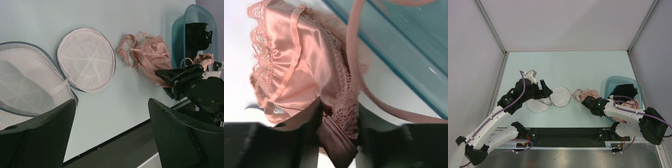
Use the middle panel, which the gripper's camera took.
the bra @ (301, 63) distance to camera - 152 mm.
closest between point (345, 27) and point (442, 44) - Point (442, 44).
deeper of point (401, 73) and point (250, 17) - Point (250, 17).
